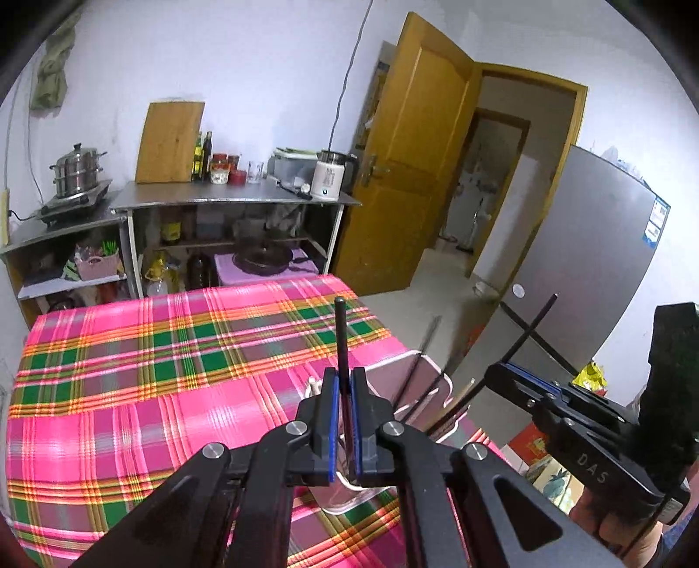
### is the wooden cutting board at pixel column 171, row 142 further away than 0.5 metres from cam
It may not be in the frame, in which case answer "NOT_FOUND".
Yes.

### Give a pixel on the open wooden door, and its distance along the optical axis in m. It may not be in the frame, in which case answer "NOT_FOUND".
column 415, row 144, 1.38 metres

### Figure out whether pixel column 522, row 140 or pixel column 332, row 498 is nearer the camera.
Pixel column 332, row 498.

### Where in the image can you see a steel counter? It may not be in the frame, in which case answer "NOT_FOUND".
column 227, row 199

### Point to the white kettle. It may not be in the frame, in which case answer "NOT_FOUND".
column 329, row 175

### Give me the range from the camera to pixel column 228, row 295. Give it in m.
About 0.51 metres.

